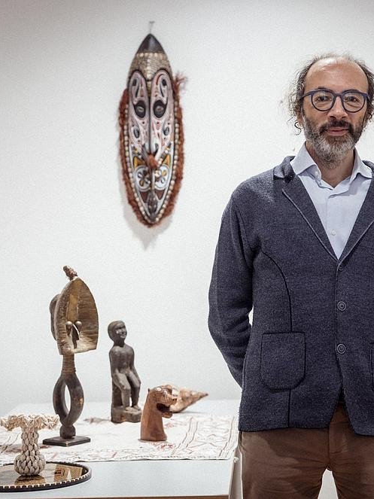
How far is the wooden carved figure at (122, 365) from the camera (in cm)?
264.1
